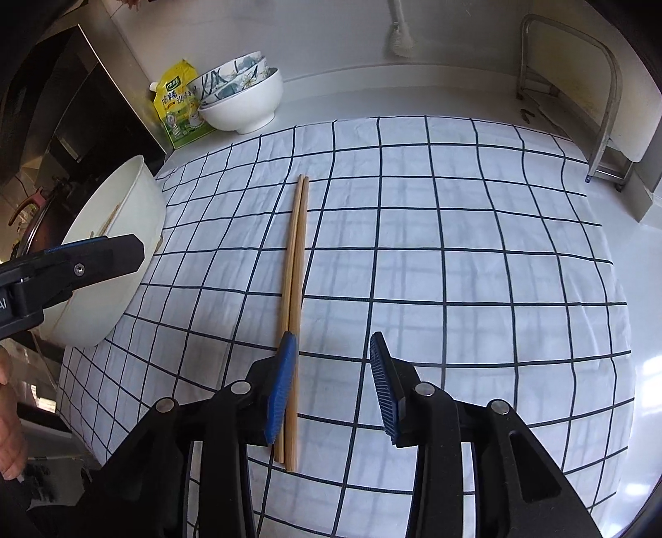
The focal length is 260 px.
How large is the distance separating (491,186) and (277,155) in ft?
0.730

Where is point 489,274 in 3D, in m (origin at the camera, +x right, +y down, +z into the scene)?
(0.105, -0.005, 0.147)

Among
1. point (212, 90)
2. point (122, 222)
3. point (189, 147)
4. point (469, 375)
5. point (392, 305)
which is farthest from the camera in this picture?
point (189, 147)

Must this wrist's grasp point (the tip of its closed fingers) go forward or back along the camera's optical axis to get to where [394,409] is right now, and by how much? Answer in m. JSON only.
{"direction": "back", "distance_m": 0.057}

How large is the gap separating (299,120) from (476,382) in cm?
37.3

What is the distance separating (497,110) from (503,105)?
0.029 metres

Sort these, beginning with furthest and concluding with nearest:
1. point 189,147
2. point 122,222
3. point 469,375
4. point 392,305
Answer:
point 189,147 → point 122,222 → point 392,305 → point 469,375

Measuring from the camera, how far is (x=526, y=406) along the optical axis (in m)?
0.104

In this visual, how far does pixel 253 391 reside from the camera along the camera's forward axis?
7.5 cm

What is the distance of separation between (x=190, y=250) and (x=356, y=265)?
17.2 cm

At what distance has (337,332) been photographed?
0.158 metres

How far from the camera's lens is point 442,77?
0.274 metres

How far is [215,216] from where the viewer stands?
0.797ft

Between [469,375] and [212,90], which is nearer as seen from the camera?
[469,375]

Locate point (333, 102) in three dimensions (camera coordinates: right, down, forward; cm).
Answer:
(0.1, -27.5, 31.9)

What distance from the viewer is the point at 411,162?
20.9cm

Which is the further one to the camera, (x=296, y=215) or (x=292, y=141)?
(x=292, y=141)

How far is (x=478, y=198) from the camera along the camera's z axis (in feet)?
0.577

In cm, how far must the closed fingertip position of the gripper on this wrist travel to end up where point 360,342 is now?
2.7

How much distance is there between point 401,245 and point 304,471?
0.163 metres

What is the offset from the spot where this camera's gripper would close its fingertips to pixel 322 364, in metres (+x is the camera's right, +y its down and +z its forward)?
(-0.007, 0.014, 0.021)

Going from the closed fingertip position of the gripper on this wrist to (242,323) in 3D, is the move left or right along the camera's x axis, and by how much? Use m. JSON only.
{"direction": "left", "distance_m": 0.067}

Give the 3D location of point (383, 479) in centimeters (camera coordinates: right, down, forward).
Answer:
(2.9, 11.0, 10.9)

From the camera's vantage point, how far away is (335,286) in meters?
0.173

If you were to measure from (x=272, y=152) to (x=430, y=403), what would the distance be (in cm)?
28.4

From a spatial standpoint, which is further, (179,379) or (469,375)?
(179,379)

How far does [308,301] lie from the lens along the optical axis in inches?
6.78
